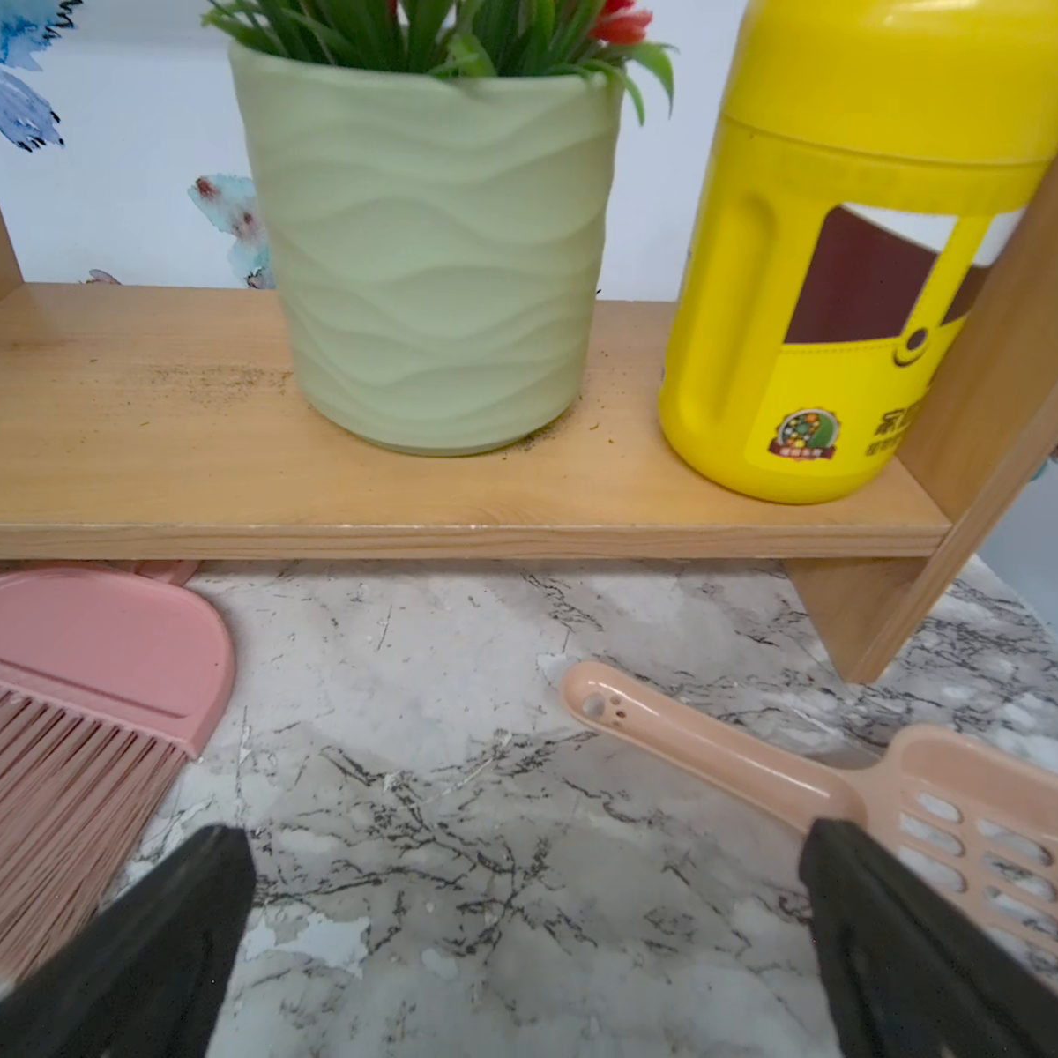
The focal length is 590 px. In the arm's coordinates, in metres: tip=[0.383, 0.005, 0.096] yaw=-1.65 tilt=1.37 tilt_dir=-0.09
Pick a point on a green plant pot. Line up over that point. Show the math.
Green plant pot: pixel (438, 257)
Going straight down, the gripper lands at: (492, 1023)
Gap right in the picture ~ -0.023 m
Gap up in the picture ~ 0.107 m
Picture right, in the arm's axes = (cos(yaw), sin(yaw)) = (cos(-1.65), sin(-1.65)) = (-0.079, -0.997)
Picture up, in the arm's axes = (-sin(yaw), cos(yaw)) = (0.997, -0.079)
Move = gap right * picture right + gap up * picture up = -0.023 * (-0.079, -0.997) + 0.107 * (0.997, -0.079) = (0.108, 0.014) m
Target = tip + move = (0.383, 0.005) + (0.108, 0.014) = (0.491, 0.019) m
Distance to move = sqrt(0.108**2 + 0.014**2) = 0.109 m
Lined up before moving (within 0.02 m)? 0.109 >= 0.02, so no
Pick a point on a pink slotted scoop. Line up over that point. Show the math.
Pink slotted scoop: pixel (1032, 851)
Going straight down, the gripper lands at: (492, 1023)
Gap right in the picture ~ 0.164 m
Gap up in the picture ~ 0.042 m
Picture right, in the arm's axes = (cos(yaw), sin(yaw)) = (cos(-1.65), sin(-1.65)) = (-0.079, -0.997)
Picture up, in the arm's axes = (-sin(yaw), cos(yaw)) = (0.997, -0.079)
Move = gap right * picture right + gap up * picture up = 0.164 * (-0.079, -0.997) + 0.042 * (0.997, -0.079) = (0.029, -0.167) m
Target = tip + move = (0.383, 0.005) + (0.029, -0.167) = (0.412, -0.162) m
Distance to move = sqrt(0.029**2 + (-0.167)**2) = 0.169 m
Lined up before moving (within 0.02 m)? 0.169 >= 0.02, so no
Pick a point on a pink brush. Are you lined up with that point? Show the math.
Pink brush: pixel (25, 723)
Going straight down, the gripper lands at: (492, 1023)
Gap right in the picture ~ -0.151 m
Gap up in the picture ~ 0.065 m
Picture right, in the arm's axes = (cos(yaw), sin(yaw)) = (cos(-1.65), sin(-1.65)) = (-0.079, -0.997)
Picture up, in the arm's axes = (-sin(yaw), cos(yaw)) = (0.997, -0.079)
Move = gap right * picture right + gap up * picture up = -0.151 * (-0.079, -0.997) + 0.065 * (0.997, -0.079) = (0.077, 0.145) m
Target = tip + move = (0.383, 0.005) + (0.077, 0.145) = (0.460, 0.150) m
Distance to move = sqrt(0.077**2 + 0.145**2) = 0.164 m
Lined up (within 0.02 m)? 0.164 >= 0.02, so no
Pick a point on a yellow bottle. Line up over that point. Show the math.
Yellow bottle: pixel (849, 275)
Going straight down, the gripper lands at: (492, 1023)
Gap right in the picture ~ 0.073 m
Gap up in the picture ~ 0.096 m
Picture right, in the arm's axes = (cos(yaw), sin(yaw)) = (cos(-1.65), sin(-1.65)) = (-0.079, -0.997)
Picture up, in the arm's axes = (-sin(yaw), cos(yaw)) = (0.997, -0.079)
Move = gap right * picture right + gap up * picture up = 0.073 * (-0.079, -0.997) + 0.096 * (0.997, -0.079) = (0.090, -0.080) m
Target = tip + move = (0.383, 0.005) + (0.090, -0.080) = (0.473, -0.075) m
Distance to move = sqrt(0.090**2 + (-0.080)**2) = 0.120 m
Lined up before moving (within 0.02 m)? 0.120 >= 0.02, so no
